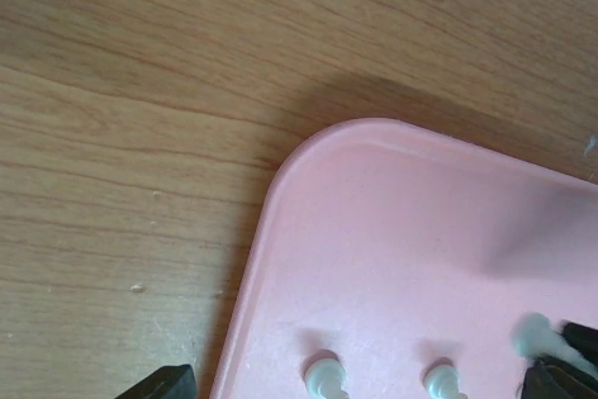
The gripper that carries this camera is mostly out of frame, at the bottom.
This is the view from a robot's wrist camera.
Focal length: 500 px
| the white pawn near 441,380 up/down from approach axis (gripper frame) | down 7.7 cm |
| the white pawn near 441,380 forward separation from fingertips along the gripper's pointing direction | 8.7 cm |
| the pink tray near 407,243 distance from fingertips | 9.3 cm |
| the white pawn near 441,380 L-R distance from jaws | right 3.4 cm |
